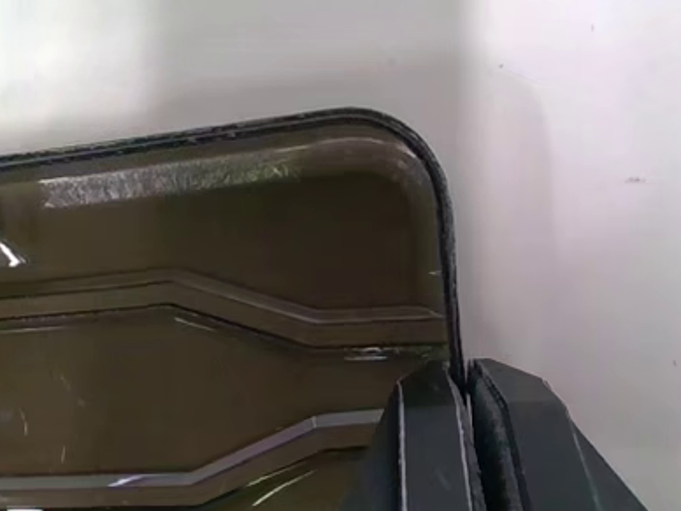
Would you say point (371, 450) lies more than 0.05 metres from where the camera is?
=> yes
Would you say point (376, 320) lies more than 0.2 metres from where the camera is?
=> no
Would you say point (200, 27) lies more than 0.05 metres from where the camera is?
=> yes
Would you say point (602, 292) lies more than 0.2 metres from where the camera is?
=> no
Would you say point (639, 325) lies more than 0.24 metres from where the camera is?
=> no
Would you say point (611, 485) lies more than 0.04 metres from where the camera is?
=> yes
